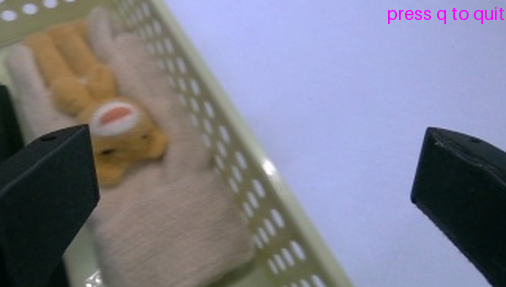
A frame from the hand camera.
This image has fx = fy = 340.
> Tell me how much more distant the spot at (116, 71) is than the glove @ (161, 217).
3.3 cm
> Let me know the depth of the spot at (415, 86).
27.4 cm
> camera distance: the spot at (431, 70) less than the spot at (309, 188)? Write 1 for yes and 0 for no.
0
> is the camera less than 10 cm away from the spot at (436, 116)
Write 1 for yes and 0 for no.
0
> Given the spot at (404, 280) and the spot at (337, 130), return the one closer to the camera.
The spot at (404, 280)
